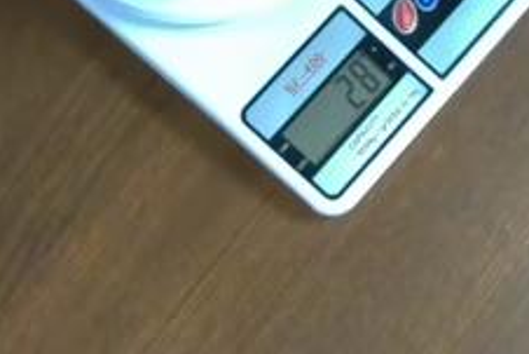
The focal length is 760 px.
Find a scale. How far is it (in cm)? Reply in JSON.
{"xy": [321, 41], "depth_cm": 33.1}
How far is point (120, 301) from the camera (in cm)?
33.1
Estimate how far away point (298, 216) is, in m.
0.341
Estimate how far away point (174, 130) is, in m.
0.344
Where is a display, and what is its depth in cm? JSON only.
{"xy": [354, 90], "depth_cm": 33.1}
